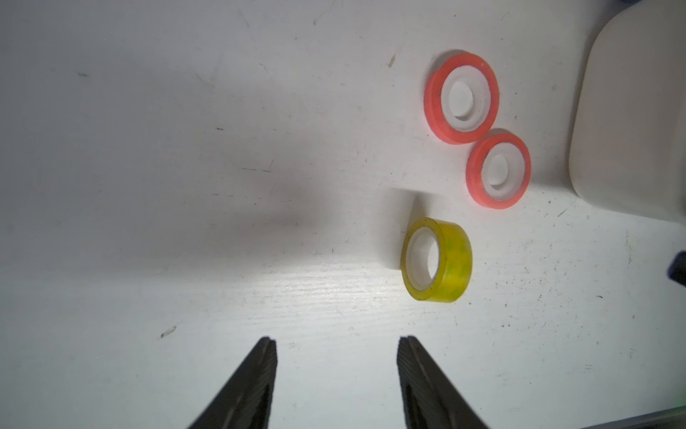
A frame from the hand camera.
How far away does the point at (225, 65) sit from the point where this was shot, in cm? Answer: Close to 13.0 centimeters.
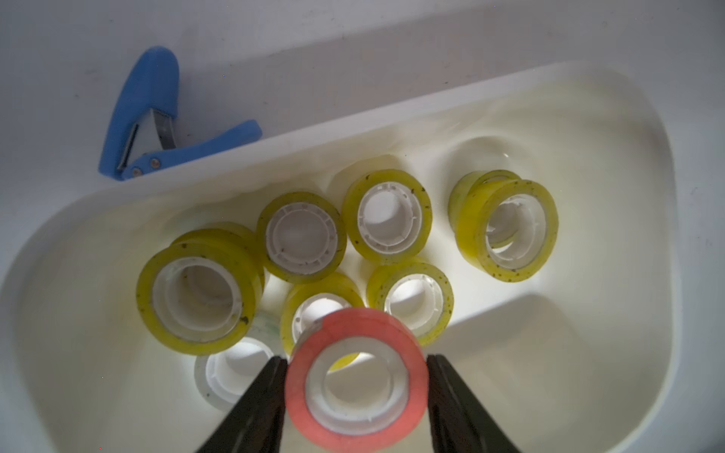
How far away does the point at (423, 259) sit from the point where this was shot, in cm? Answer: Close to 15.8 centimeters.
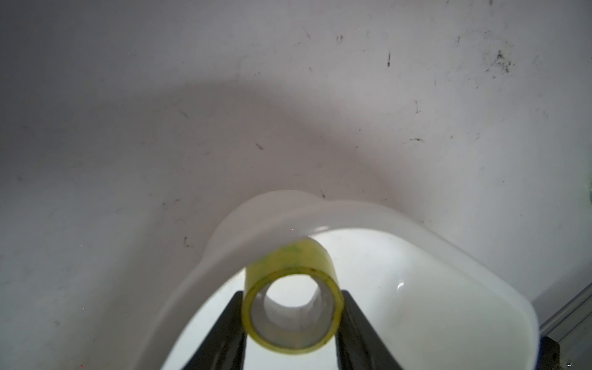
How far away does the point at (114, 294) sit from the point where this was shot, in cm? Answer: Close to 9.9 centimeters.
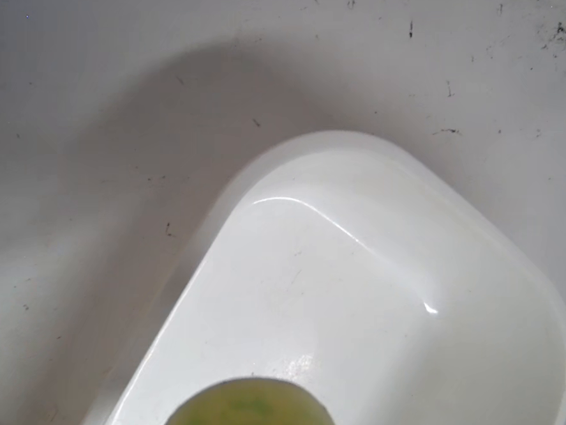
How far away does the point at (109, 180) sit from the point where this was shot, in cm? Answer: Close to 17.5 centimeters.
